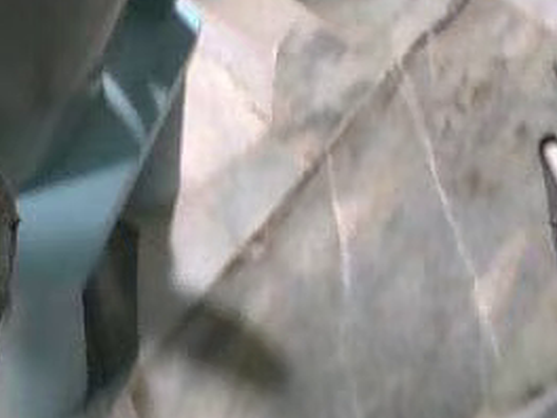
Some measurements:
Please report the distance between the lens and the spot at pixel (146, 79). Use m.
0.644

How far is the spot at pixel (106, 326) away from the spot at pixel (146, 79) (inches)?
11.6

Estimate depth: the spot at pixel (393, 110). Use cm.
103.8

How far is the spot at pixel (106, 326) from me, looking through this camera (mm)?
833

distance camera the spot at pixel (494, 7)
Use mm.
1163

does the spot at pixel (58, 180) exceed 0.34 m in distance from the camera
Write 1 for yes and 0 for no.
1

